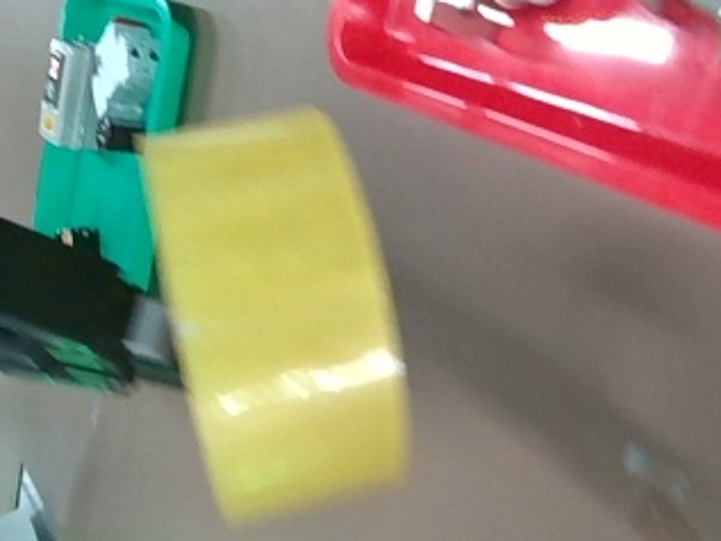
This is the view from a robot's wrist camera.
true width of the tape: 56 millimeters.
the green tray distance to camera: 896 millimeters.
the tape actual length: 109 millimeters.
